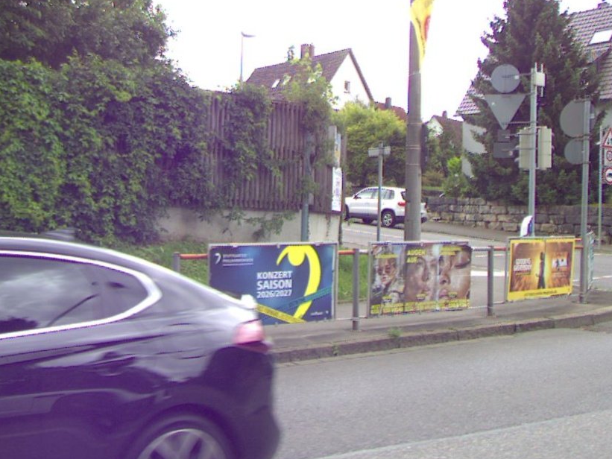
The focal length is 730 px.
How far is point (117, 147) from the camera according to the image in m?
11.9

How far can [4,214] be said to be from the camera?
10090 millimetres

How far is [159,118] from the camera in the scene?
1214 centimetres

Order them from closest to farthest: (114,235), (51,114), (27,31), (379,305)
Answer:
(379,305) < (51,114) < (114,235) < (27,31)

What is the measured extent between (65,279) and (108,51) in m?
12.2

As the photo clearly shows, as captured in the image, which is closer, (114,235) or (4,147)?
(4,147)

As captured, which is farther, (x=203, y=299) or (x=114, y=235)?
(x=114, y=235)

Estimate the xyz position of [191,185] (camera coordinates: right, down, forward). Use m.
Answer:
(-2.03, -0.73, 12.77)

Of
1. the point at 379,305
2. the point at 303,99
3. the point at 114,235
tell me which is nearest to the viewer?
the point at 379,305

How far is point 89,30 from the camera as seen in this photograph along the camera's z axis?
13.6m

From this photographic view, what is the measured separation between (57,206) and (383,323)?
4994 millimetres

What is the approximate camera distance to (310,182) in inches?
579

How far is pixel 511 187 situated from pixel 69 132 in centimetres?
2451

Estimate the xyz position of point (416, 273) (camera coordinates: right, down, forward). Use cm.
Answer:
(139, 55, 1011)

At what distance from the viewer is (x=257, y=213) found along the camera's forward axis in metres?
13.7

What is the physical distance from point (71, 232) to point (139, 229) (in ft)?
4.61

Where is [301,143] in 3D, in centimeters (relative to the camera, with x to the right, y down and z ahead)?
(-12, -162, 1448)

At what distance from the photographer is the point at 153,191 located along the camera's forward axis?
1208 cm

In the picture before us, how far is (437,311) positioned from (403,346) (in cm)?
203

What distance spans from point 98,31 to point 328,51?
49.6 meters

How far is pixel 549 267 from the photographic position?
12.2 meters

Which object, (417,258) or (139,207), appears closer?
(417,258)

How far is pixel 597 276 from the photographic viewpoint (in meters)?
17.2
